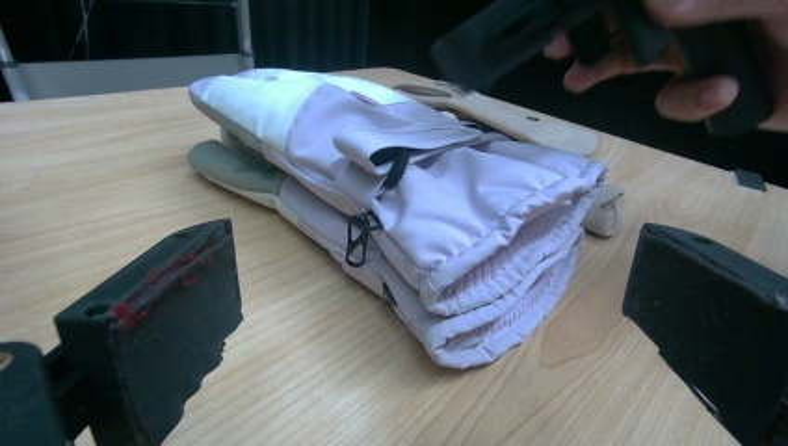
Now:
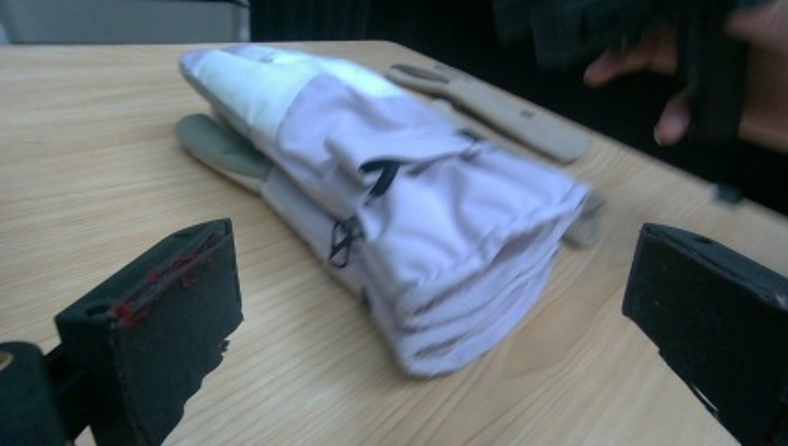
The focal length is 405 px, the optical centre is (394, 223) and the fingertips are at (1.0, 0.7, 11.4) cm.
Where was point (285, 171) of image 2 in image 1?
[296, 179]
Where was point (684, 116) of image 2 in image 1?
[694, 95]
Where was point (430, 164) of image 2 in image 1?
[440, 154]
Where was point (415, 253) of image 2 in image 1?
[434, 235]
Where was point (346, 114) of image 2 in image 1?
[353, 116]
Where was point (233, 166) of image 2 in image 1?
[246, 184]
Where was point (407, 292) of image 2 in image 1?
[430, 273]
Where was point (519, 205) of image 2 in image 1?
[536, 181]
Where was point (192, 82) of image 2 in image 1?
[201, 107]
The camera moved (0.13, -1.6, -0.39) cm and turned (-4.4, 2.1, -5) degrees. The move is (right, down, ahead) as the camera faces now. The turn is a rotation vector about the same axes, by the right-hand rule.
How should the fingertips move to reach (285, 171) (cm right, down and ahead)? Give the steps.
Same point in image 1: (296, 179)
Lens distortion: small
Corrected for the turn = (296, 179) rotated by (4.4, -2.1, 5) degrees = (285, 137)
Shift in y = 137 - 171 = -34 px
Pixels from centre = 137 - 223 = -86 px
Depth = (focal length * move down - pixels from centre * move ahead) / shift = (405 * (-1.6) - (-86) * (-0.39)) / (-34) = (-648 - 33.54) / (-34) = -681.54 / (-34) = 20.0 cm
Right of the camera = (x - centre x) * depth / focal length = (285 - 394) * 20.0 / 405 = -5.4 cm
Down from the camera = (y - centre y) * depth / focal length = (171 - 223) * 20.0 / 405 = -2.6 cm
From the fingertips = (right, down, depth) - fingertips = (-5.4, -2.6, 20.0) - (1.0, 0.7, 11.4) = (-6.4, -3.3, 8.6) cm
Between the fingers? no
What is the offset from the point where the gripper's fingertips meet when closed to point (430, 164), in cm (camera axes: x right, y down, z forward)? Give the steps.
Same point in image 1: (440, 154)
Lens distortion: small
Corrected for the turn = (440, 154) rotated by (4.4, -2.1, 5) degrees = (433, 126)
Shift in y = 126 - 164 = -38 px
Pixels from centre = 126 - 223 = -97 px
Depth = (focal length * move down - pixels from centre * move ahead) / shift = (405 * (-1.6) - (-97) * (-0.39)) / (-38) = (-648 - 37.83) / (-38) = -685.83 / (-38) = 18.0 cm
Right of the camera = (x - centre x) * depth / focal length = (430 - 394) * 18.0 / 405 = 1.6 cm
Down from the camera = (y - centre y) * depth / focal length = (164 - 223) * 18.0 / 405 = -2.6 cm
From the fingertips = (right, down, depth) - fingertips = (1.6, -2.6, 18.0) - (1.0, 0.7, 11.4) = (0.6, -3.3, 6.6) cm
Between the fingers? no
